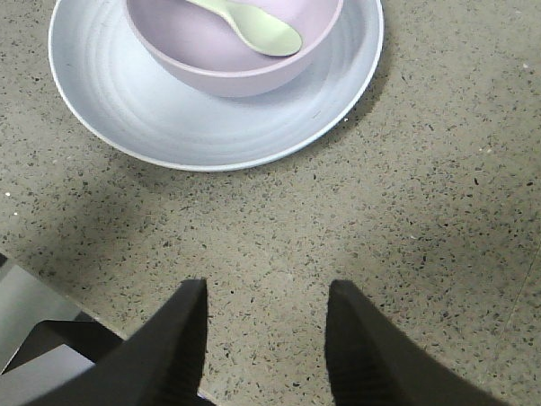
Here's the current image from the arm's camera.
**Question:** Do we move right or left to line up with the bowl @ (190, 39)?
**Answer:** left

**Question:** Along the approach direction, how far is the mint-green spoon @ (261, 30) past the fingertips, in metres? Roughly is fine. Digits only.
**Answer:** 0.24

**Question:** tell me up or down in the wrist image to point at the bowl @ (190, 39)
**Answer:** up

**Question:** How far does the TCP still need to travel forward to reach the level of the bowl @ (190, 39), in metres? Roughly is fine. Digits only.
**Answer:** 0.24

**Question:** What move in the plane perpendicular to the gripper's axis makes the tool tip face the mint-green spoon @ (261, 30) head-on, in metres? Roughly is fine.
**Answer:** left 0.00 and up 0.07

